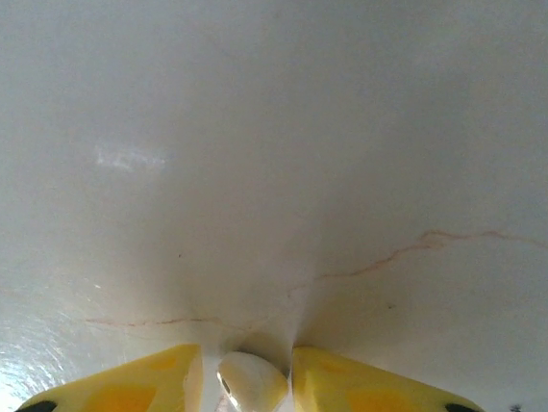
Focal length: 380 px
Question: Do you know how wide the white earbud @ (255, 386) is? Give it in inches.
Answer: 0.7 in

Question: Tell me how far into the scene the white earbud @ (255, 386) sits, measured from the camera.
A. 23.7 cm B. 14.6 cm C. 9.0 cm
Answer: C

